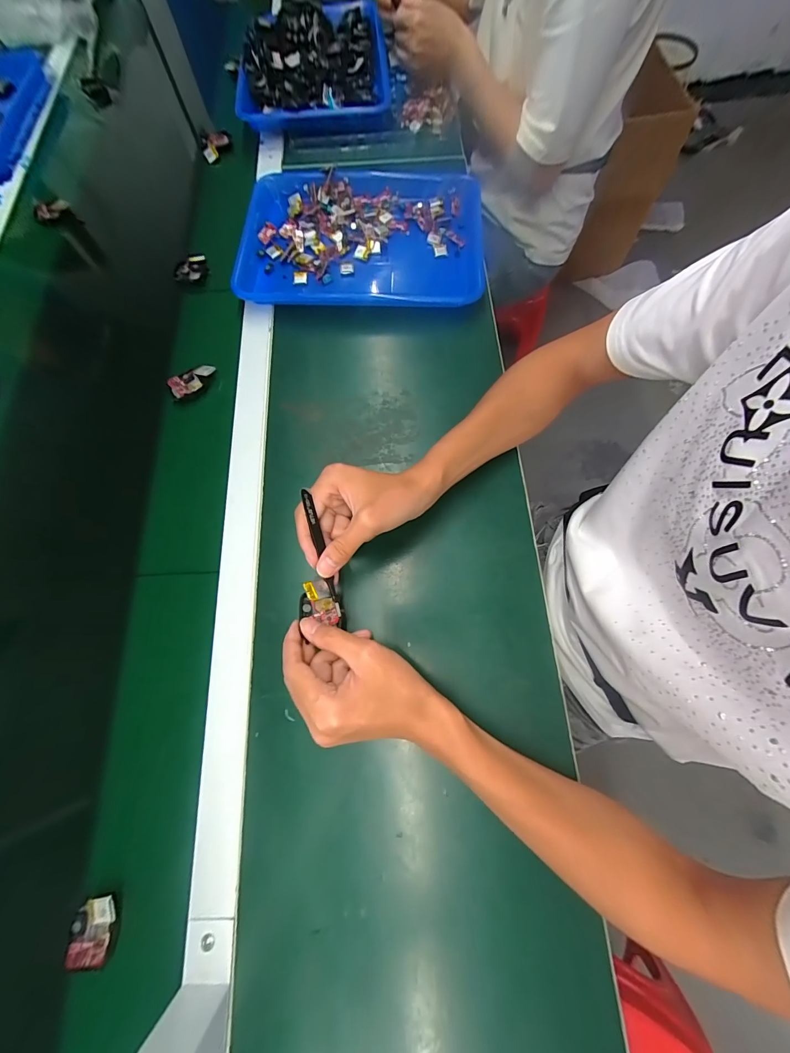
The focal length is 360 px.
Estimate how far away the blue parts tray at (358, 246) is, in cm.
53.1
